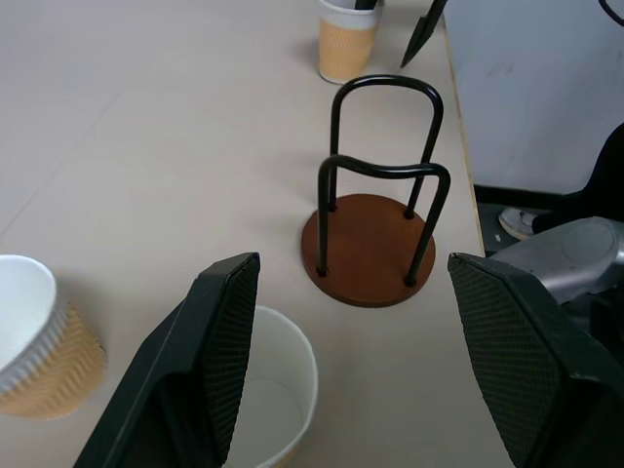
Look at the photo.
Between the spot at pixel (383, 214) and the spot at pixel (60, 322), the one that lies farther from the camera is the spot at pixel (383, 214).
The spot at pixel (383, 214) lies at a distance from the spot at pixel (37, 191) of about 310 millimeters.
distance from the spot at pixel (300, 194) to the spot at pixel (503, 403) is roughly 274 millimeters
The z-distance from the camera to the spot at pixel (291, 253) is 299 millimeters.
Measured in 3D, the distance from the spot at pixel (60, 322) to the spot at pixel (291, 253) is 159 millimeters.
The spot at pixel (37, 191) lies at roughly 345 millimeters from the camera.
The spot at pixel (503, 403) appears at a camera distance of 75 millimeters.
The camera is separated from the spot at pixel (464, 170) by 348 millimeters.
